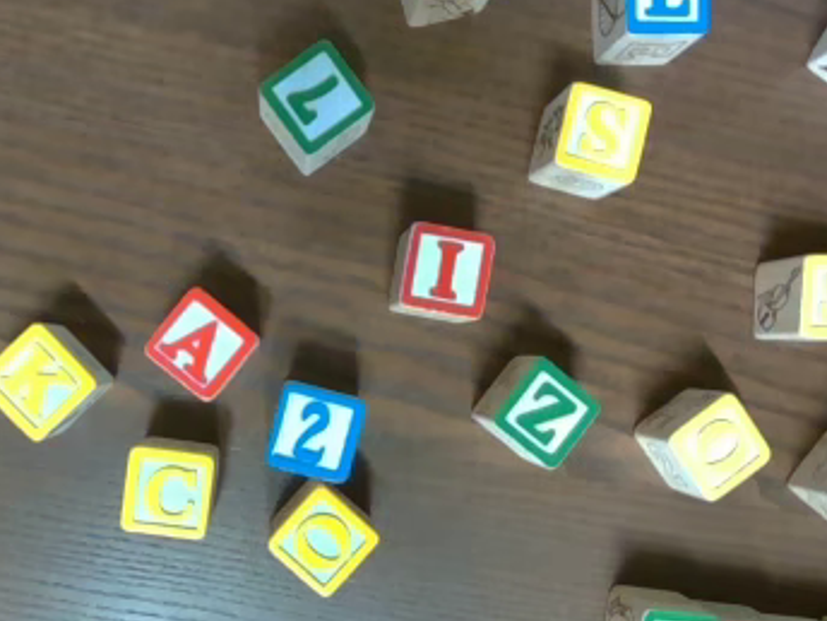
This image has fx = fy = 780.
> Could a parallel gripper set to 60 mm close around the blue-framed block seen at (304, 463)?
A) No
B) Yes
B)
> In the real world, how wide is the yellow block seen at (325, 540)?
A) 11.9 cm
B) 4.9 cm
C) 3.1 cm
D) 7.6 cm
C)
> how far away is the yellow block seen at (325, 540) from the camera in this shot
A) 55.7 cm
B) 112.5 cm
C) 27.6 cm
C)
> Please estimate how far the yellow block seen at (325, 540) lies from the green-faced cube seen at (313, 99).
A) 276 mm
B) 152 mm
B)
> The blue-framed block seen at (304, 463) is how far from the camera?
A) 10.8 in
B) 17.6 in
A)
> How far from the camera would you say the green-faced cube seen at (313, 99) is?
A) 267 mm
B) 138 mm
A)
